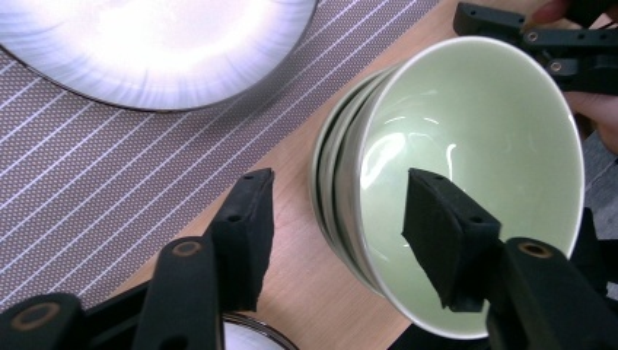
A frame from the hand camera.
Prompt: Does the point at (187, 201) lie beyond 40 centimetres of the camera? Answer in JSON.
Response: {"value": false}

Prompt: In three-dimensional space, how far apart are the top pale-green ceramic bowl located at (472, 168) and the point at (247, 191)? Answer in centimetres. A rough figure will do. Answer in JSON.
Response: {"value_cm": 16}

Prompt: Based on this photo, what's the distance between the point at (534, 162) and the point at (187, 201)? Answer in centimetres. A rough figure will do. Answer in JSON.
Response: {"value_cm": 20}

Prompt: In three-dimensional space, how far apart are the point at (487, 257) and the point at (382, 121)? Answer in centimetres. A rough figure will do. Answer in JSON.
Response: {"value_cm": 14}

Prompt: What's the z-distance of the top pale-green ceramic bowl located at (472, 168) from the camera? Answer in centimetres. A rough figure will do. Answer in JSON.
Response: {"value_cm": 20}

Prompt: Hey, which is nearer the camera, the point at (247, 191) or the point at (526, 127)? Answer in JSON.
Response: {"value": "point at (247, 191)"}

Prompt: Say the depth of the point at (487, 257). Answer in centimetres. A rough figure will do. Answer in JSON.
Response: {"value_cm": 7}

